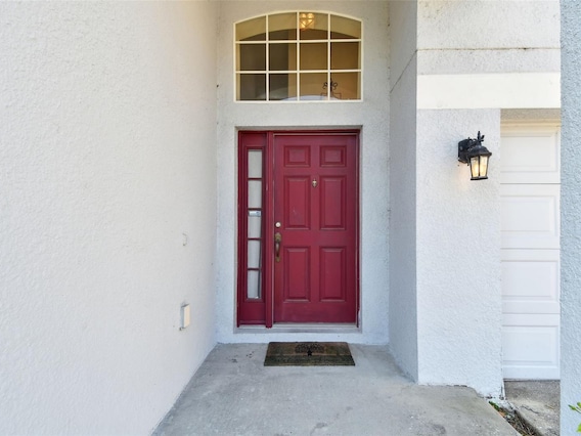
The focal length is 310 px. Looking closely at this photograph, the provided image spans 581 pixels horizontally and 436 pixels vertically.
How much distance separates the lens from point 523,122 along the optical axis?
2506 millimetres

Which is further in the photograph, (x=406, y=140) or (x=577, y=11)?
(x=406, y=140)

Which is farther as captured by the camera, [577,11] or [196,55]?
[196,55]

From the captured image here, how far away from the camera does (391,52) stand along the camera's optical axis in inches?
118

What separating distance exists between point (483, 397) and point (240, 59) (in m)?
3.74

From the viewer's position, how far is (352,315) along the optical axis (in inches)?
126

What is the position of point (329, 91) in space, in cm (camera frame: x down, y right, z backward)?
(-131, 41, -316)

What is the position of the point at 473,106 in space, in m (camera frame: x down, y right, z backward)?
(-0.86, 1.41, -2.31)

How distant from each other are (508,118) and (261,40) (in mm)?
2479

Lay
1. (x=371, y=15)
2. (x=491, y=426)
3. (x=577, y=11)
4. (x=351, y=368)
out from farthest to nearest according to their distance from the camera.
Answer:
1. (x=371, y=15)
2. (x=351, y=368)
3. (x=491, y=426)
4. (x=577, y=11)

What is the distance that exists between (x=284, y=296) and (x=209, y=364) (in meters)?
0.97

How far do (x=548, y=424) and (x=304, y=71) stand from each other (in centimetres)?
355

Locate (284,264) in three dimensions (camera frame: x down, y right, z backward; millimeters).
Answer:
(494, -55, -3262)

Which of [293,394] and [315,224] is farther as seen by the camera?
[315,224]

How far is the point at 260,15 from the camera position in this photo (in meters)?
3.18

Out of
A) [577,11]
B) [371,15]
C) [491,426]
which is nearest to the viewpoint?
[577,11]

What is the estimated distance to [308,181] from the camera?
325cm

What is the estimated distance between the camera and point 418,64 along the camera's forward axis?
7.71ft

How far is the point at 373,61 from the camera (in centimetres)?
305

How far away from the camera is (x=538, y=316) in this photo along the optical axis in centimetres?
251

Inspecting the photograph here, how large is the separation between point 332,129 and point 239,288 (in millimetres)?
1939

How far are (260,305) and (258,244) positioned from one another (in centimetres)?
65

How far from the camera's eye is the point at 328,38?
10.4 feet
